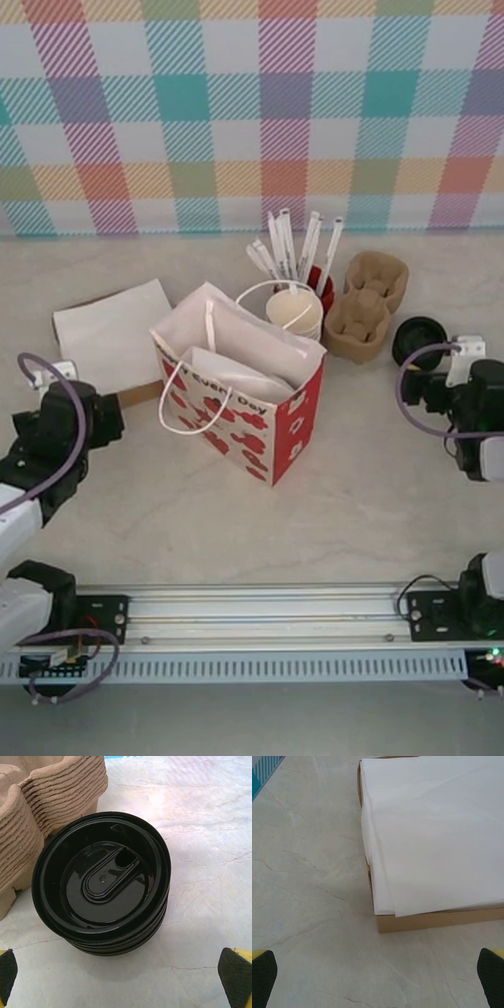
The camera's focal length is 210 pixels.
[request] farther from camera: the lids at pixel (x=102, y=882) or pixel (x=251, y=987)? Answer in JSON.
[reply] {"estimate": "lids at pixel (x=102, y=882)"}
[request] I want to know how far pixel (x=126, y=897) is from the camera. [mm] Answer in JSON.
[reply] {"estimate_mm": 137}
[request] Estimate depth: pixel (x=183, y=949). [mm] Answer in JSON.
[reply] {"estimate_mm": 154}
